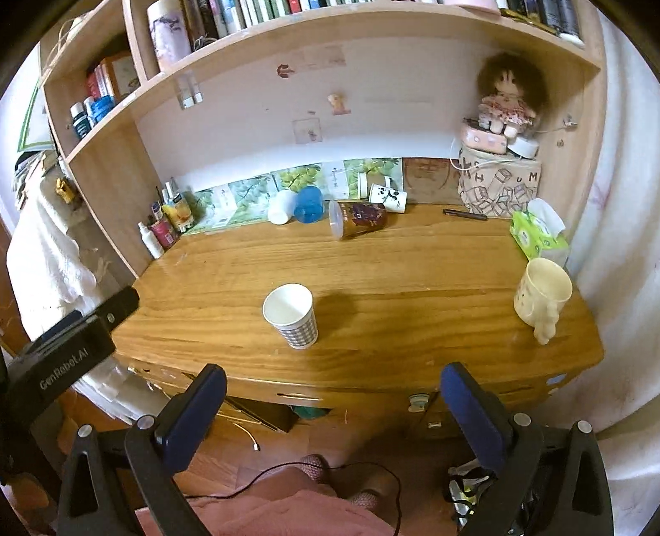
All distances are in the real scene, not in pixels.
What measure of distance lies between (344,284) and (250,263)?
23.6 cm

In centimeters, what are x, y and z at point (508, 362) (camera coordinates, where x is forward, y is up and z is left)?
(29.6, -13.3, -26.5)

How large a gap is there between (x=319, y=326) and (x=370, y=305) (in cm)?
9.1

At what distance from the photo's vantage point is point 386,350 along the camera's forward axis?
0.360m

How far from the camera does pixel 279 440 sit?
0.886 m

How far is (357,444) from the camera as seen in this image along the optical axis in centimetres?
83.3

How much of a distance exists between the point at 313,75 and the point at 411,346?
2.055ft

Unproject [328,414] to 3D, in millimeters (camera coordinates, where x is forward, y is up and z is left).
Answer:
(946, -604, 7)

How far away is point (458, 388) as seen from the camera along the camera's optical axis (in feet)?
0.282

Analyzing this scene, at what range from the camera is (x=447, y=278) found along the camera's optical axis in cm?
43.5

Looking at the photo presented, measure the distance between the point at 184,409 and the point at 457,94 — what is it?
724 millimetres

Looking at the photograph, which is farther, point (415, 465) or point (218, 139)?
point (415, 465)

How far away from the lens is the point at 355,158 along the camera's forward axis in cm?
64.9

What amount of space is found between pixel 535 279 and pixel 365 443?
86.2 centimetres

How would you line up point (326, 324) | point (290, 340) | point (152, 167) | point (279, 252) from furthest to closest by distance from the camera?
1. point (152, 167)
2. point (279, 252)
3. point (326, 324)
4. point (290, 340)

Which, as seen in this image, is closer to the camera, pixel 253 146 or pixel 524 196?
pixel 524 196

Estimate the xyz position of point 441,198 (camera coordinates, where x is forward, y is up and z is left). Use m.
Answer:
(0.632, 0.191, -0.295)

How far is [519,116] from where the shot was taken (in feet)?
1.218

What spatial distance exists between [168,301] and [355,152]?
0.603 meters

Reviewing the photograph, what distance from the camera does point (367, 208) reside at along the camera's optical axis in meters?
0.532

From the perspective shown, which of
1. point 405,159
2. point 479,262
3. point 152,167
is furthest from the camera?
point 152,167

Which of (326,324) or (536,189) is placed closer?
(326,324)

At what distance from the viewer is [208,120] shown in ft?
1.946
